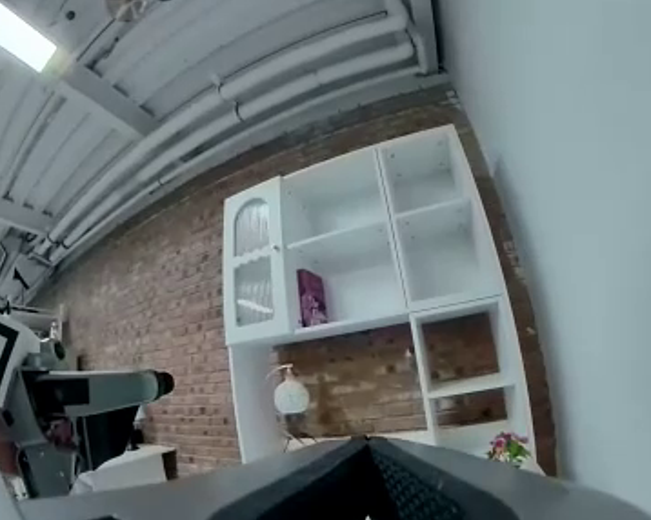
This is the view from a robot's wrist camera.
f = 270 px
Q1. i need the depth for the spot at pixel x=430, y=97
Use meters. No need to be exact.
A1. 1.4m.

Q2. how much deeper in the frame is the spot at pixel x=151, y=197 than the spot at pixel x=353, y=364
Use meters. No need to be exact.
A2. 1.1m.

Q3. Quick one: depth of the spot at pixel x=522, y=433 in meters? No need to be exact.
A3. 0.6m.

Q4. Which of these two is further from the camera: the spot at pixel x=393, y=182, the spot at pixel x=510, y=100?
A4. The spot at pixel x=393, y=182.

